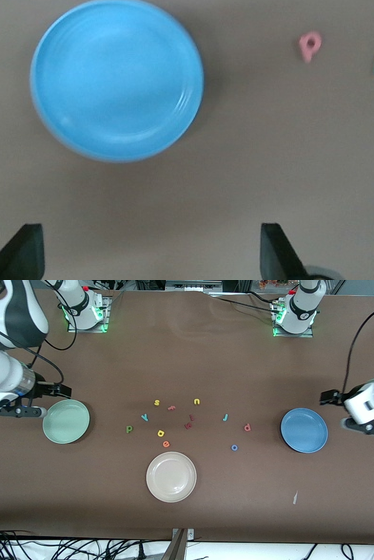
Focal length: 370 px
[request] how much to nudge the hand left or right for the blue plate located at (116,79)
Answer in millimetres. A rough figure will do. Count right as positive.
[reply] -62
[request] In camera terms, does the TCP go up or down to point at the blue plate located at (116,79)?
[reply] up
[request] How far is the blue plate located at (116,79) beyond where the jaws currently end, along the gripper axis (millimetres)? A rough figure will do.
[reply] 288
